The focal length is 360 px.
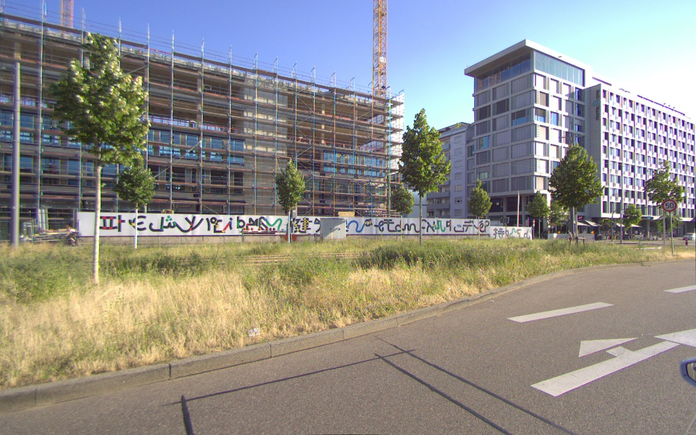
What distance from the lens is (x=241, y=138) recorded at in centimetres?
4460

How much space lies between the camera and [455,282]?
791cm

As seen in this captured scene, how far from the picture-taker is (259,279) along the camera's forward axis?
752cm

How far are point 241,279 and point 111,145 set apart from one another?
463 cm

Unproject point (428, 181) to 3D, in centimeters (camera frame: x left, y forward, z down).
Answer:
(-268, 1234, -128)

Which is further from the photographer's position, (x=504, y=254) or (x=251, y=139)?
(x=251, y=139)

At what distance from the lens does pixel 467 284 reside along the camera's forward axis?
7583mm

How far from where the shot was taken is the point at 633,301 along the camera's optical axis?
22.8 ft

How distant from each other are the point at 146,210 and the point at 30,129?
1365cm

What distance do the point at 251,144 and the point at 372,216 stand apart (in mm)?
17740

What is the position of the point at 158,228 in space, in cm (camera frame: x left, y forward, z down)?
(1831, 3394, 80)

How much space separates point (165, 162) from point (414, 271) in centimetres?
3924

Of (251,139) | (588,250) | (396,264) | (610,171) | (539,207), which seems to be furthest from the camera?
(610,171)

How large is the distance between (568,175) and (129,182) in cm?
2430

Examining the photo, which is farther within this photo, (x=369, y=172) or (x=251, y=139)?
(x=369, y=172)

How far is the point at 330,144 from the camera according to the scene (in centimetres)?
4892

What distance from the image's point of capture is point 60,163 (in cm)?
3559

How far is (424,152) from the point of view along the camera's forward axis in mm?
12572

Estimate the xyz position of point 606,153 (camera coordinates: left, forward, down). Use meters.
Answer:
(-54.66, 76.25, -13.76)

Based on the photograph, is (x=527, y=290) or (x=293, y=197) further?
(x=293, y=197)

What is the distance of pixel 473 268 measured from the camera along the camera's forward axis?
9.31 meters

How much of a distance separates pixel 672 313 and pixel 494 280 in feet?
10.5

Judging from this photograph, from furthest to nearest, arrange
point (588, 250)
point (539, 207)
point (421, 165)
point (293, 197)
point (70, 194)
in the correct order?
point (539, 207), point (70, 194), point (293, 197), point (588, 250), point (421, 165)
